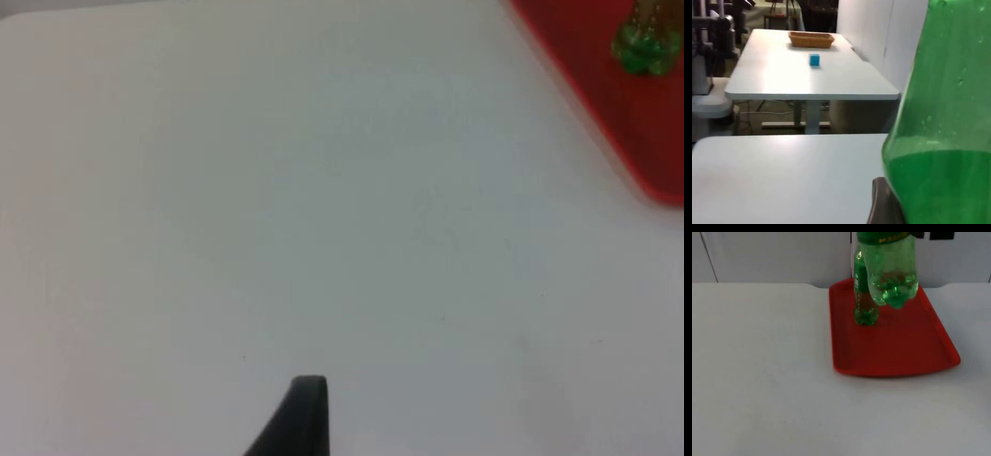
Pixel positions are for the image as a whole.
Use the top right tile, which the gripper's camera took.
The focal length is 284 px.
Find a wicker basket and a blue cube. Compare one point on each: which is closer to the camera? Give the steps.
Wicker basket: at (811, 39), depth ≈ 191.0 cm
Blue cube: at (814, 59), depth ≈ 152.5 cm
Compare the depths: 152.5 < 191.0
Closer: blue cube
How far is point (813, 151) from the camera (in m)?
0.75
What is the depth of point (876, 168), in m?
0.71
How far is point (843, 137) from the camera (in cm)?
84.0
